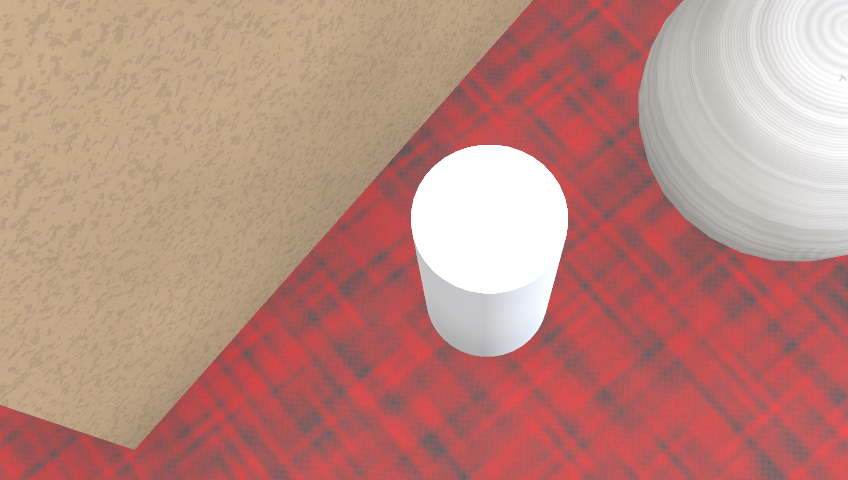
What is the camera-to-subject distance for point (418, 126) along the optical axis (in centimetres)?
28.0

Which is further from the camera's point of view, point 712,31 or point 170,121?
point 712,31

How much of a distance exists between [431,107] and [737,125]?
92mm

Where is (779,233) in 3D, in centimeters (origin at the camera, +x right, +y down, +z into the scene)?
(7.6, -0.1, 22.2)

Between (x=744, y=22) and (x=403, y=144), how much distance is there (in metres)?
0.10

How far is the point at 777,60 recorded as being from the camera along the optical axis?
0.679 feet

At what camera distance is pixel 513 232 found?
204 mm

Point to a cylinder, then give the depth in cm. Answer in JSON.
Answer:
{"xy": [488, 246], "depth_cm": 20.3}

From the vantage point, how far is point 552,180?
0.21 metres

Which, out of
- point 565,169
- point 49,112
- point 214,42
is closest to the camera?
point 49,112

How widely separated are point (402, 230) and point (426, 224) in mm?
68

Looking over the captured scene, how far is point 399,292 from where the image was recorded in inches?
10.54

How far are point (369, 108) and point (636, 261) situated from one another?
0.265 feet

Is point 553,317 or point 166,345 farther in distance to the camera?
point 553,317

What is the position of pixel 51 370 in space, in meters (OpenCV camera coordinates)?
(-0.070, 0.024, 0.194)

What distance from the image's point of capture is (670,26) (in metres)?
0.23

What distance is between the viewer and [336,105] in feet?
0.74

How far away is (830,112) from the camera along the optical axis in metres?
0.20
